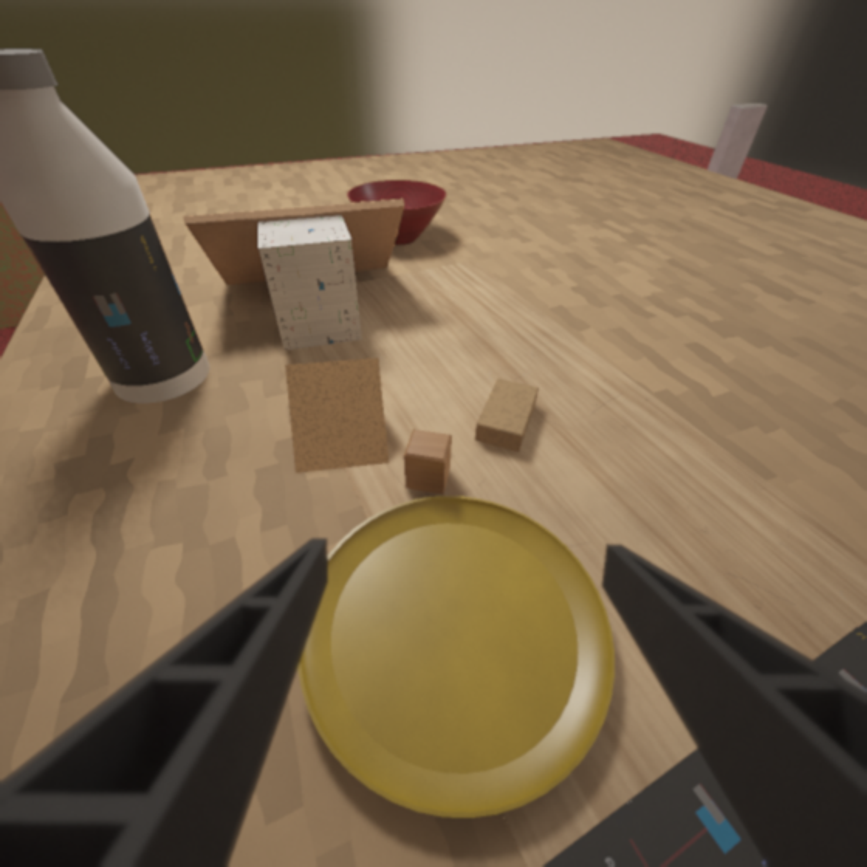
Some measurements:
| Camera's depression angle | 43 deg |
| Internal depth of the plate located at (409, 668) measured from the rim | 0.3 in |
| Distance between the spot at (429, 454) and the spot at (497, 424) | 2.4 in |
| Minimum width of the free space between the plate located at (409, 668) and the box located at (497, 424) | 2.0 in |
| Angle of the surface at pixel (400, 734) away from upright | 90 deg |
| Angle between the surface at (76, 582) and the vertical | 90 deg |
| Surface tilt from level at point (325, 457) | 46 deg |
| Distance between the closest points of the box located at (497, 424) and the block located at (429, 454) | 1.2 in |
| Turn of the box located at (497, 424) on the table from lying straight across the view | 69 deg |
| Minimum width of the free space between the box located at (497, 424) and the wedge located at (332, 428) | 2.2 in |
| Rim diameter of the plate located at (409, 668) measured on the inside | 5.3 in |
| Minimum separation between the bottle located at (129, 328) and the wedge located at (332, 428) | 3.7 in |
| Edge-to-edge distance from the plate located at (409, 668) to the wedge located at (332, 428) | 1.6 in |
